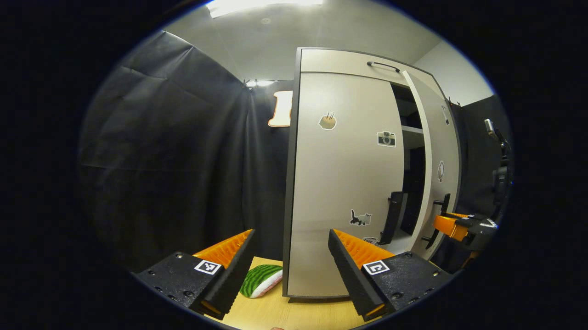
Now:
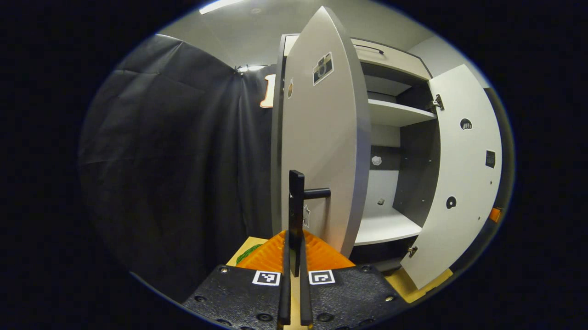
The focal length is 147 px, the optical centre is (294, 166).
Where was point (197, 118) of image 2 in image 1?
[203, 133]
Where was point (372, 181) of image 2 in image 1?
hidden
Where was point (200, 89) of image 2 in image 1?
[208, 102]
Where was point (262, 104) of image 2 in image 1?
[270, 123]
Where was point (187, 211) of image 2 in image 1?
[188, 229]
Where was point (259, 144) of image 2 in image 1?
[266, 163]
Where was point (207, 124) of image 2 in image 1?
[214, 140]
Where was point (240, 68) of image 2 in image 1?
[248, 83]
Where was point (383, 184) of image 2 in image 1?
hidden
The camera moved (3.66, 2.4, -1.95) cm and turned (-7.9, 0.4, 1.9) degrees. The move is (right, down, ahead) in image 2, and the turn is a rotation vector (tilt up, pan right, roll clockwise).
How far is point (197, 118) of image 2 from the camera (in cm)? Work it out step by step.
In image 1: (203, 133)
Lens distortion: too large to triangulate
Depth by eye ≈ 55.4 cm
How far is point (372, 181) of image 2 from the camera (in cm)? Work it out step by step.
In image 1: hidden, so can't triangulate
Depth by eye ≈ 57.3 cm
